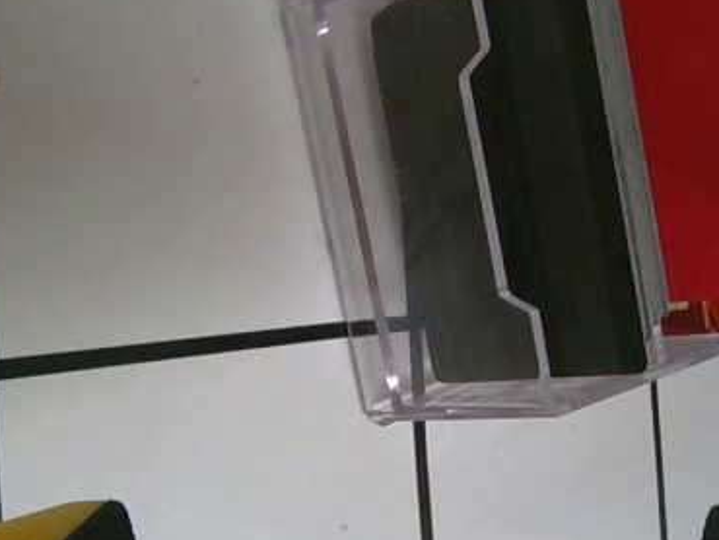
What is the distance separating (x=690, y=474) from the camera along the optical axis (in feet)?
0.865

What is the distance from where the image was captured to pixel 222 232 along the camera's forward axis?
172 millimetres

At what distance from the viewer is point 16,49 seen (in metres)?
0.150

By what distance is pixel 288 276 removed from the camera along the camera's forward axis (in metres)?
0.180

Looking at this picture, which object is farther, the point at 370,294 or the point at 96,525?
the point at 370,294

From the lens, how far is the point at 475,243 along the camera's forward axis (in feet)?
0.580

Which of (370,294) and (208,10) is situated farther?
(370,294)

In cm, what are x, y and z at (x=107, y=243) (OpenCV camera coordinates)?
(-5.1, -0.5, 15.9)

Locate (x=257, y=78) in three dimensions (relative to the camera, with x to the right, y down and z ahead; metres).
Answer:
(-0.023, -0.044, 0.178)

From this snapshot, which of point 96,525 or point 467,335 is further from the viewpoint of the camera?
point 467,335

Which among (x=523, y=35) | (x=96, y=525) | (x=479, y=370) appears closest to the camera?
(x=96, y=525)

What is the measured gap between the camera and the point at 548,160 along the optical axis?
0.163 metres

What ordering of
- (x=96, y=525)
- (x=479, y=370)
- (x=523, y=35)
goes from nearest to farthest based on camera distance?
1. (x=96, y=525)
2. (x=523, y=35)
3. (x=479, y=370)

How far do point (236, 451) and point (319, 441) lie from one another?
2.1 centimetres

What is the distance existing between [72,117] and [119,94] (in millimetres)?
11

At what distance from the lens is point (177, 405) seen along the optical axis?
165 millimetres

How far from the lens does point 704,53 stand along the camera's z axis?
17.3 cm

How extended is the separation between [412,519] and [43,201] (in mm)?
117

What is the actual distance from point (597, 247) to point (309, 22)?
0.087 m

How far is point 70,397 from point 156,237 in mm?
36

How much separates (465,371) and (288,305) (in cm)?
4.6

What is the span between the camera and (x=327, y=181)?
0.187 m

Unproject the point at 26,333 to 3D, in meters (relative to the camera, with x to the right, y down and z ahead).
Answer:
(-0.063, 0.012, 0.150)
